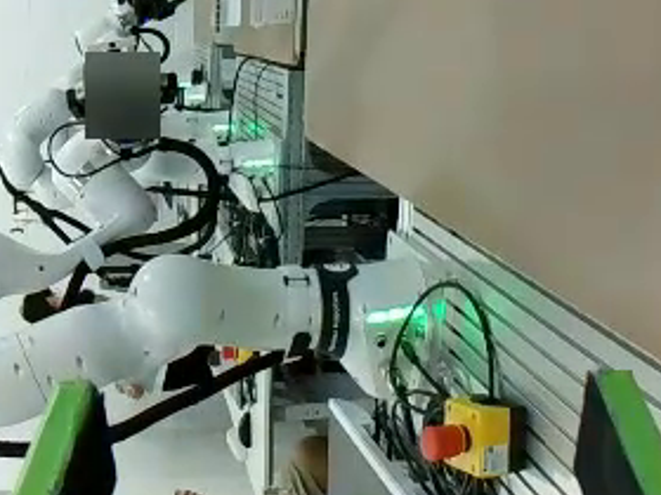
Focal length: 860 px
**Question:** Which is further into the scene, the spot at pixel column 114, row 201 or the spot at pixel column 251, row 88?
**Answer:** The spot at pixel column 251, row 88.

**Question:** Which is further into the scene, the spot at pixel column 378, row 491 or the spot at pixel column 411, row 168?
**Answer:** The spot at pixel column 378, row 491.

**Question:** Which is further into the scene, the spot at pixel column 430, row 470 or the spot at pixel column 508, row 467?
**Answer:** The spot at pixel column 430, row 470.

**Question:** Guess how far the spot at pixel column 546, row 493 is from the lens. Use inches.
**Answer:** 32.8 inches.

**Question:** How far apart, point to point, are the spot at pixel column 114, row 201 and the spot at pixel column 411, row 168? Use inches.
**Answer:** 24.5 inches.

